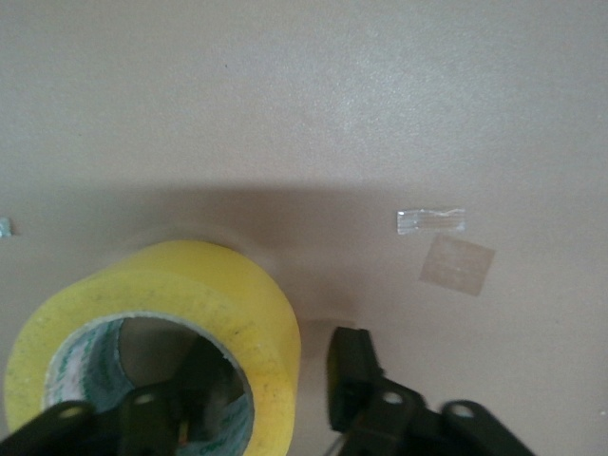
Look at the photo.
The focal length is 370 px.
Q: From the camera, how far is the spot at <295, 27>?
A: Approximately 6.0 in.
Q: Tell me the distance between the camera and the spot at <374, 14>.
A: That's 6.0 in.
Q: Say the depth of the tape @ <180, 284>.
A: Close to 4.8 in.
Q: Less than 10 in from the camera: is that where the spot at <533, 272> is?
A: Yes.
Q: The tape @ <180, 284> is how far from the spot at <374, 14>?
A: My estimate is 5.2 in.
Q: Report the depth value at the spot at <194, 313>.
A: Roughly 4.9 in from the viewpoint.
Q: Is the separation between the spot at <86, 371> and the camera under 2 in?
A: No.
